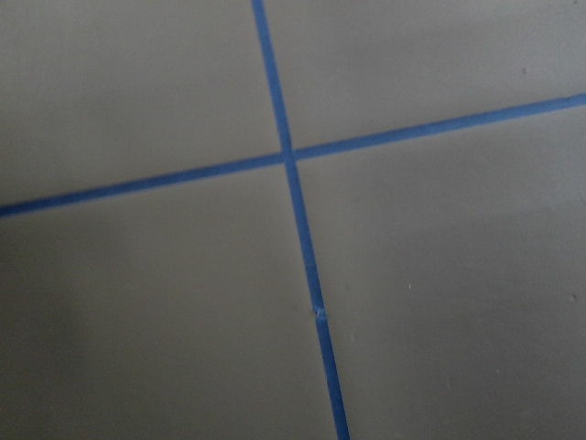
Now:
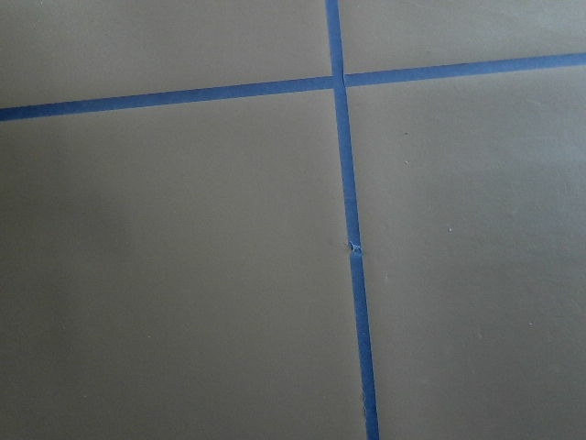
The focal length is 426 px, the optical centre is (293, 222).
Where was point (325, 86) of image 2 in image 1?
[276, 162]
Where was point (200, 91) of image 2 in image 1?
[161, 178]
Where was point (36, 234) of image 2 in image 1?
[22, 324]
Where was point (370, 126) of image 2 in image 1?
[322, 195]
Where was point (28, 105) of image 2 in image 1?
[6, 207]
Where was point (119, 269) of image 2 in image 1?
[101, 351]
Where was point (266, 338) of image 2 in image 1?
[243, 406]
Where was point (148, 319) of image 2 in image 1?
[131, 396]
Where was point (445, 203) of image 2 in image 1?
[401, 261]
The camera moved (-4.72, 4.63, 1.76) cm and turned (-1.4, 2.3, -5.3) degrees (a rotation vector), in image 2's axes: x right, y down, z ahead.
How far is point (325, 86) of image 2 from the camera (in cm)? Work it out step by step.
Match in image 1: (276, 162)
Lens distortion: small
With the camera's turn undone = (276, 162) rotated by (1.4, -2.3, 5.3) degrees = (265, 149)
Shift in y = 149 - 86 = 63 px
Pixels from centre = 149 - 222 = -73 px
Depth = (focal length · move down - pixels from centre · move ahead) / shift = (426 · 4.63 - (-73) · 1.76) / 63 = (1972.38 - (-128.48)) / 63 = 2100.86 / 63 = 33.3 cm
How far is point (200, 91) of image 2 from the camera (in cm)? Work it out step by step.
Match in image 1: (161, 178)
Lens distortion: small
With the camera's turn undone = (161, 178) rotated by (1.4, -2.3, 5.3) degrees = (147, 154)
Shift in y = 154 - 91 = 63 px
Pixels from centre = 154 - 222 = -68 px
Depth = (focal length · move down - pixels from centre · move ahead) / shift = (426 · 4.63 - (-68) · 1.76) / 63 = (1972.38 - (-119.68)) / 63 = 2092.06 / 63 = 33.2 cm
